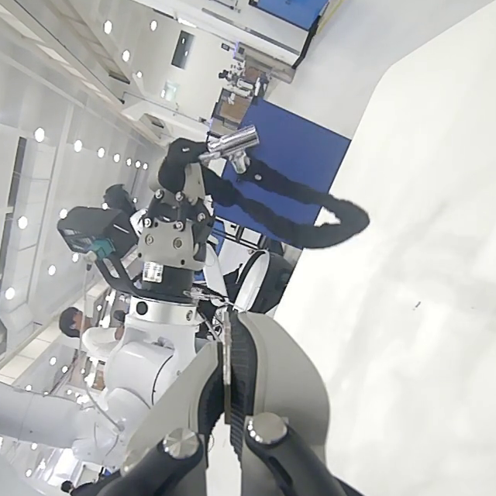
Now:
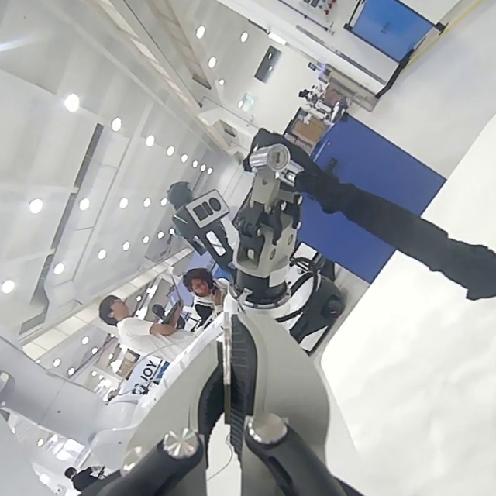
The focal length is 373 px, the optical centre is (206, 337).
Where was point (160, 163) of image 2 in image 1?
[92, 167]
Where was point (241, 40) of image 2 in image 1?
[151, 29]
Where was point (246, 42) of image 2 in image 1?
[157, 30]
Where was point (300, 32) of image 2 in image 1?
[207, 14]
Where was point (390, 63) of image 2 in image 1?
[301, 33]
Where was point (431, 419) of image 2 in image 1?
[352, 359]
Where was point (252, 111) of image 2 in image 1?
[175, 99]
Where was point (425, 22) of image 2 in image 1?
out of view
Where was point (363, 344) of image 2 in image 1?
[299, 308]
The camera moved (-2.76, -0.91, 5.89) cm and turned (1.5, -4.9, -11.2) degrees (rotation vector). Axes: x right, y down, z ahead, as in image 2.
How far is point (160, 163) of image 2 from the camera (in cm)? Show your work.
Match in image 1: (92, 167)
Lens distortion: small
Corrected for the turn = (92, 167) rotated by (-1.5, 4.9, 11.2) degrees = (160, 166)
Disparity in y = 166 − 163 = 3 px, too small to triangulate
Depth by eye ≈ 606.2 cm
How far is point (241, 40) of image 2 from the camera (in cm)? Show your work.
Match in image 1: (151, 29)
Lens distortion: too large to triangulate
Depth by eye ≈ 568.9 cm
